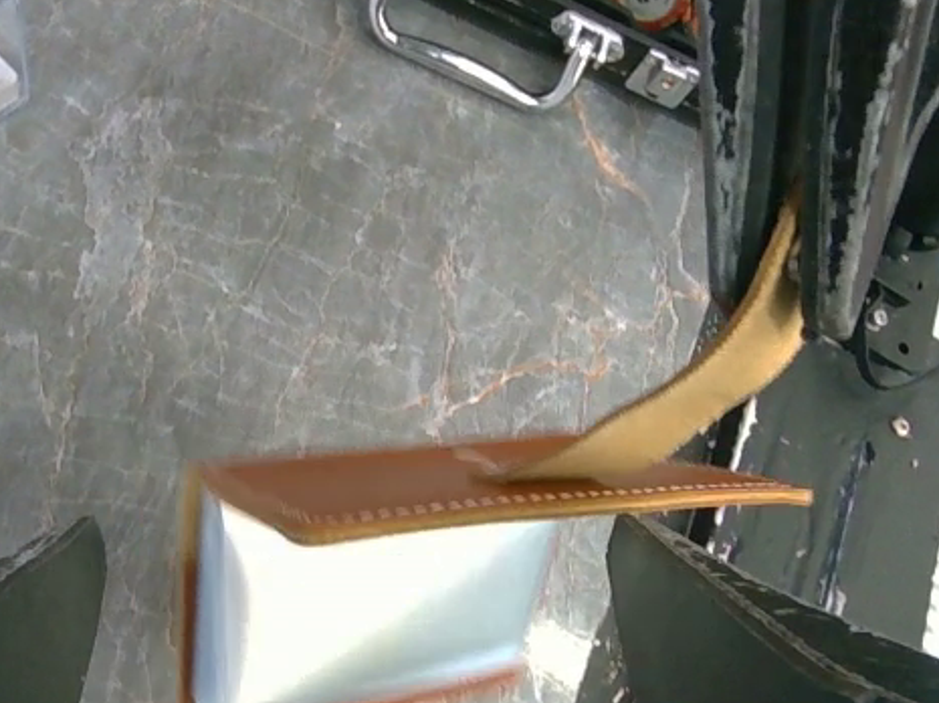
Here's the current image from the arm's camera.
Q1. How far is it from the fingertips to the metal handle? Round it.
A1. It's 32 cm.

